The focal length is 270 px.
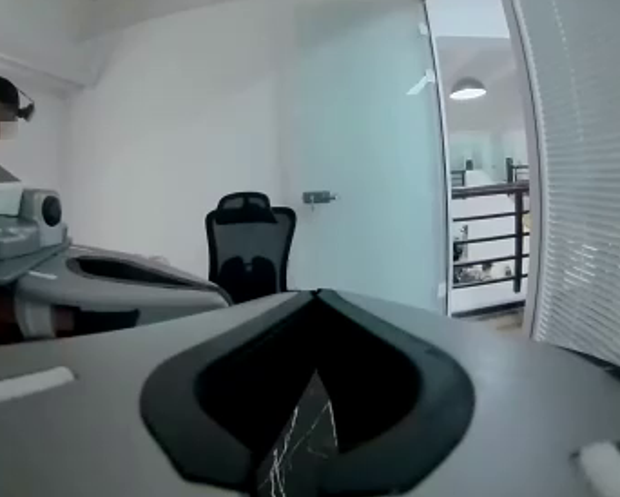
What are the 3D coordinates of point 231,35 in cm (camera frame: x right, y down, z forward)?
(-59.5, -146.1, 148.7)

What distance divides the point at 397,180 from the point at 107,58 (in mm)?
2594

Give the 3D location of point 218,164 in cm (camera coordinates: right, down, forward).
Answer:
(-63.1, -54.5, 173.9)

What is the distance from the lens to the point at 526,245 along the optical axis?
1901 millimetres

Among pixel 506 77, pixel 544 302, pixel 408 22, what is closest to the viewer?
pixel 544 302

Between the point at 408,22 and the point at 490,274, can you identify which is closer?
the point at 408,22

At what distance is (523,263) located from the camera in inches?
76.97

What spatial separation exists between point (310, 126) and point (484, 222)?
1.518 metres

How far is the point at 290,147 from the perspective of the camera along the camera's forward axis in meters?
1.646

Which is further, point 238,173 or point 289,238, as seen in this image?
point 238,173

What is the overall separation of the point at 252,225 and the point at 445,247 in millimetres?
1218

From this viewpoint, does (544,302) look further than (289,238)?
No

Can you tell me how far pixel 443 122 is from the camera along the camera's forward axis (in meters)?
1.487

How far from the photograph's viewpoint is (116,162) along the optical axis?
185.1 cm

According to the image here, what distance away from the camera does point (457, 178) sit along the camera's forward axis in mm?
2021

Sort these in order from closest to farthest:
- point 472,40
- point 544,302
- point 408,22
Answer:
point 544,302 < point 408,22 < point 472,40

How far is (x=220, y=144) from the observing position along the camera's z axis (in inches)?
66.99

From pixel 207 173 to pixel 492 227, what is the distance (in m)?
2.169

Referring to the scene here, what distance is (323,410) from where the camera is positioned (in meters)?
0.541

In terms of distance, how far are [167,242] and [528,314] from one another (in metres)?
2.123

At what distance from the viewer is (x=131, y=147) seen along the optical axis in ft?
5.917

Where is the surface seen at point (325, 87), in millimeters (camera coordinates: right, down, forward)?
(95, -1006, 1513)

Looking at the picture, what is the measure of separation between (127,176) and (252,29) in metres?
1.478
